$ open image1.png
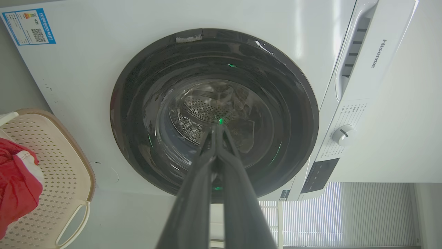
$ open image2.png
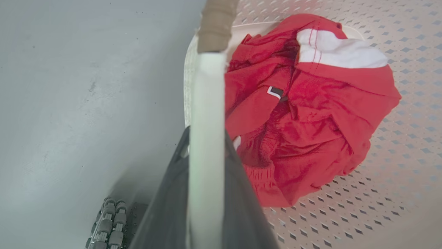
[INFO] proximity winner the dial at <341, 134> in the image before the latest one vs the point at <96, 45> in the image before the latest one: the point at <96, 45> in the image before the latest one
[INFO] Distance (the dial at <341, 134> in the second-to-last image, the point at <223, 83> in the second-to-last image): 0.355 metres
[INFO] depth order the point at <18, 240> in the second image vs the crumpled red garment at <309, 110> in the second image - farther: the point at <18, 240> in the second image
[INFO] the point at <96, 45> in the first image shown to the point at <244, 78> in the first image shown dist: 0.330 metres
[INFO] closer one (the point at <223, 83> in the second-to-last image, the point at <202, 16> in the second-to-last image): the point at <202, 16> in the second-to-last image
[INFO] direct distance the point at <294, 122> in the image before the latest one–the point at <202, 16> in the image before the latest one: 0.301 metres
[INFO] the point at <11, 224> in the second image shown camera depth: 0.365 metres
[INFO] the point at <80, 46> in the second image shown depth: 0.330 metres
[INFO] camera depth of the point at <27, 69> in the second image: 0.316 metres
